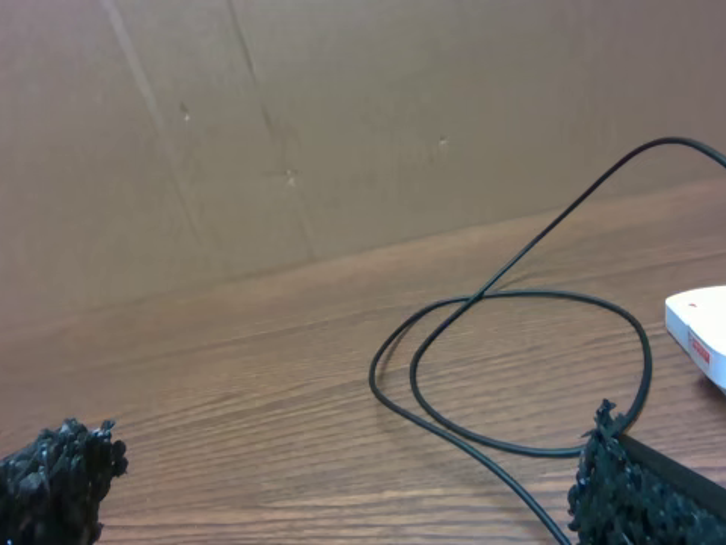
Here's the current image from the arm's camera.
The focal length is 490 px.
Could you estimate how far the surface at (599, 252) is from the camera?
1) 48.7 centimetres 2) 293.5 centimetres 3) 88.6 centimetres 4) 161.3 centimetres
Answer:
1
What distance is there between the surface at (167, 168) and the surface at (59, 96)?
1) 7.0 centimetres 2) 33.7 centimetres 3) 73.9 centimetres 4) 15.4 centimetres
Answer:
4
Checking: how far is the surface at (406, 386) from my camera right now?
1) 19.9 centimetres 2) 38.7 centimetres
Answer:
2
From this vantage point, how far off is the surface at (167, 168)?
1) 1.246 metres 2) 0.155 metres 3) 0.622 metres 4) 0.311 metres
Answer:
3
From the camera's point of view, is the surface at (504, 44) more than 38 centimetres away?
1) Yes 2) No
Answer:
1
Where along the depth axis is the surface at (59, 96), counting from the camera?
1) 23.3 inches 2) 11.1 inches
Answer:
1
